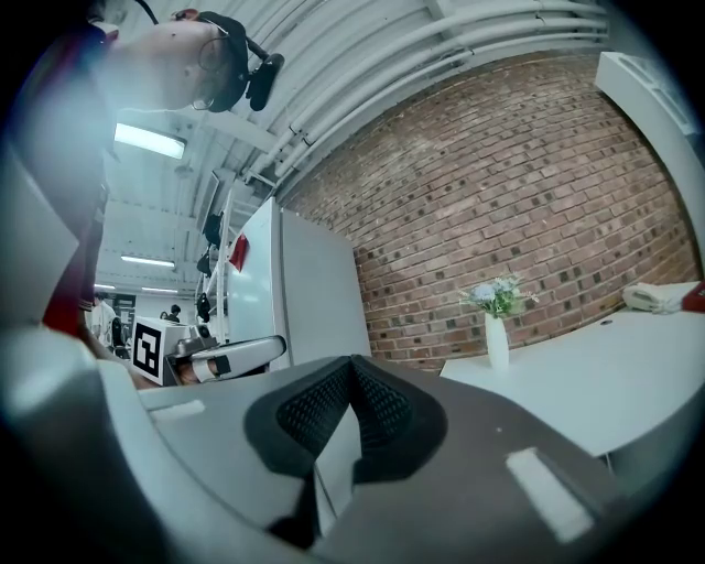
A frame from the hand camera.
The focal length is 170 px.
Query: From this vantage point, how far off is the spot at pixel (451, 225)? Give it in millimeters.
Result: 726 mm.
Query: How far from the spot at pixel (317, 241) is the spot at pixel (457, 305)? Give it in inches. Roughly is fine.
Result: 28 in.
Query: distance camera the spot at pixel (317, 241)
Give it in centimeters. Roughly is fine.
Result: 75 cm.
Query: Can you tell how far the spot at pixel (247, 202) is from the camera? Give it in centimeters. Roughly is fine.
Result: 174 cm.
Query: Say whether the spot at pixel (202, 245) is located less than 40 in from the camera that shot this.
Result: Nope.
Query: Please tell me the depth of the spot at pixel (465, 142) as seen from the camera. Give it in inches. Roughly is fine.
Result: 26 in.
